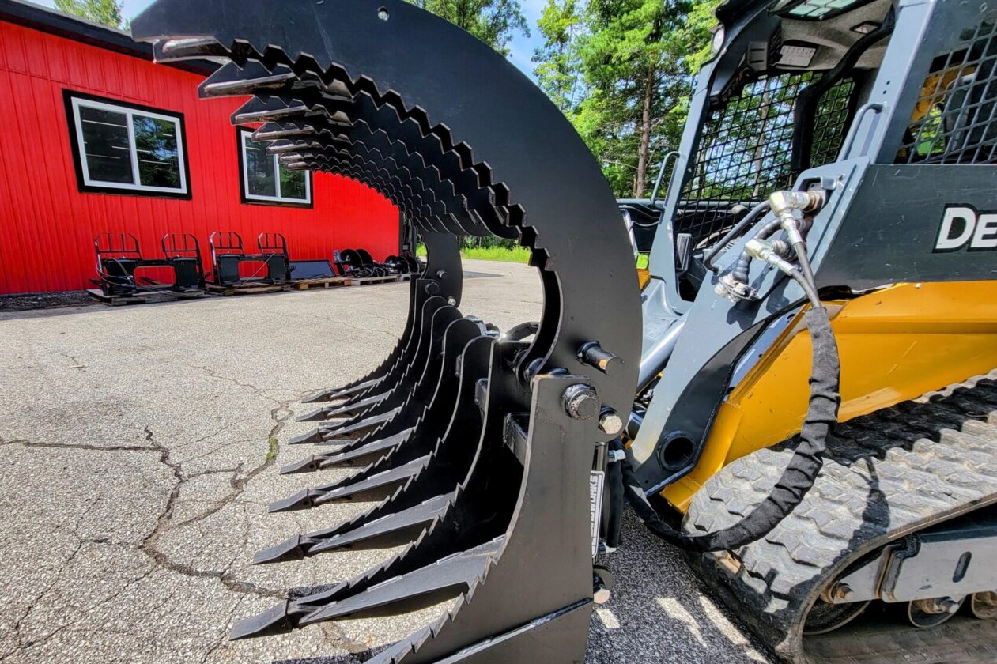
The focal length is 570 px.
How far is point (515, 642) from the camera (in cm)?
99.4
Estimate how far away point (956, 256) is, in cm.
107.7
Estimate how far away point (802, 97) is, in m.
1.854
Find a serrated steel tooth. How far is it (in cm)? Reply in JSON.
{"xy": [412, 587], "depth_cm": 108.8}
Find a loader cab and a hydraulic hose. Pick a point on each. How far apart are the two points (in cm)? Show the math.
Loader cab: pixel (772, 109), depth ≈ 180.3 cm
Hydraulic hose: pixel (791, 473), depth ≈ 94.1 cm
Offset in the image plane ≈ 111.3 cm
Depth offset = 180.3 - 94.1 = 86.2 cm
Straight-line distance = √(offset in the image plane² + depth offset²) = √(111.3² + 86.2²) = 140.8 cm
